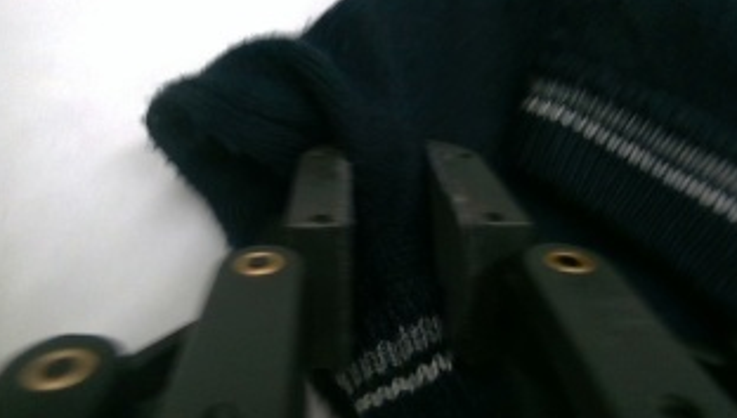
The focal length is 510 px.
Operator: Work out which of the sweater seen at x=390, y=291 and point x=159, y=327 is closer to the camera.
Robot: sweater seen at x=390, y=291
Operator: I'd like the distance from the camera to point x=449, y=43. Report lengths in centimetres. Number only.
Robot: 13.0
Operator: What is the depth value of point x=242, y=161 (centimetres)? Number only.
Robot: 12.2
Operator: whether point x=634, y=364 is farther from the viewer than point x=409, y=395
Robot: No
Operator: What's the z-distance of point x=338, y=149 from the camera (centimetres)? Number only.
Robot: 11.0
